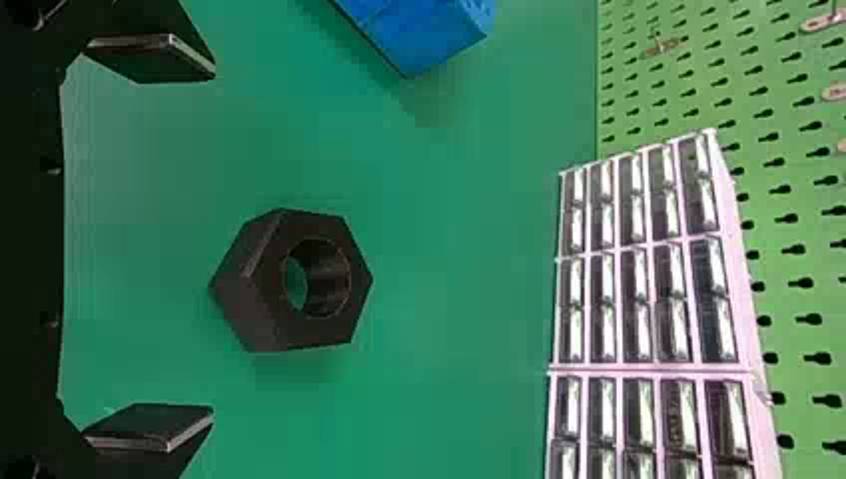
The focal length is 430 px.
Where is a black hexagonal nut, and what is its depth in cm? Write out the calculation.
Position in the image: (290, 234)
Edges: (212, 288), (367, 270)
Size in the image = √((367 - 212)² + (288 - 270)²) = 156 px
Actual size ≈ 9.9 cm
Depth = focal length · actual size / size in the image = 430 · 9.9 / 156 = 27.3 cm
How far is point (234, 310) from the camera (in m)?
0.26
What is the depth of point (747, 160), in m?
0.68
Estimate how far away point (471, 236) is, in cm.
49.9
